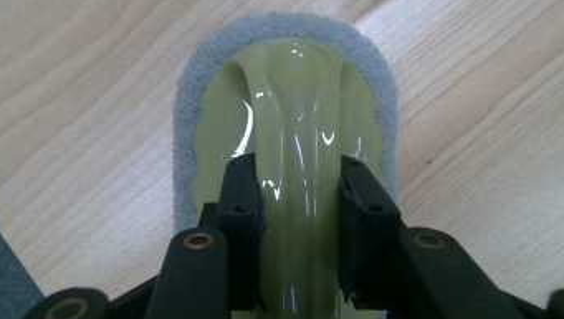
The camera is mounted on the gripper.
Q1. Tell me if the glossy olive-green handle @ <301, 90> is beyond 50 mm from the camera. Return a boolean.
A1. true

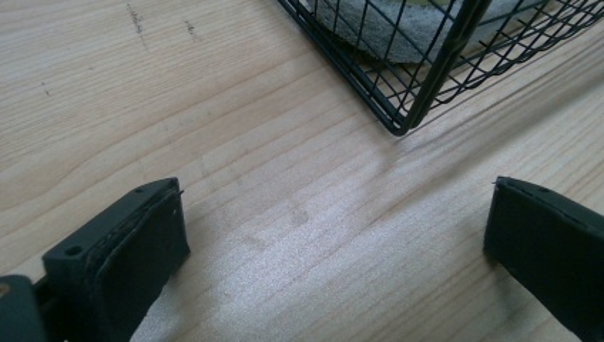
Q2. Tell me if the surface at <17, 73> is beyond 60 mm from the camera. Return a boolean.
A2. true

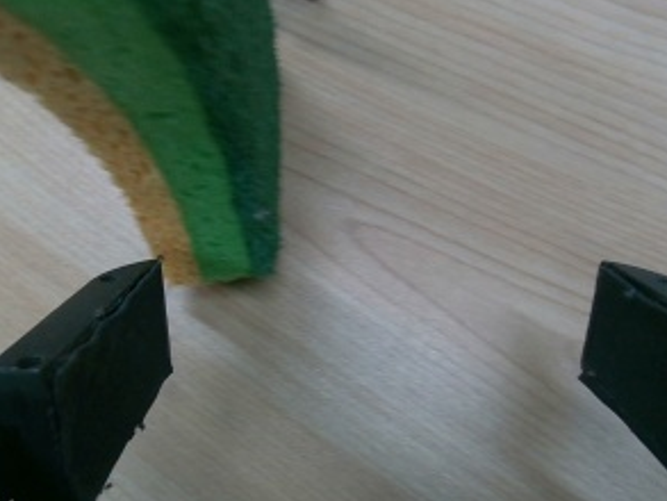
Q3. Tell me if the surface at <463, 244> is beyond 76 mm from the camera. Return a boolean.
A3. true

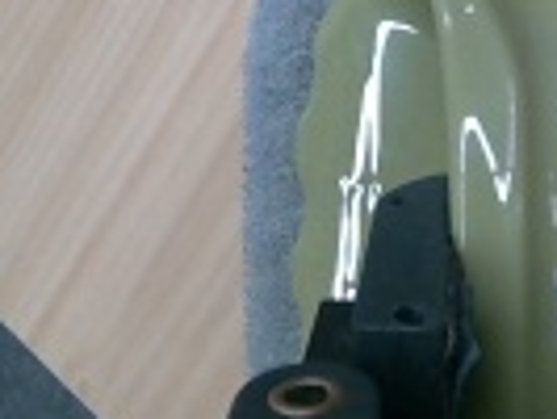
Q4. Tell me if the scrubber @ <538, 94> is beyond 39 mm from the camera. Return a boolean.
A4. true

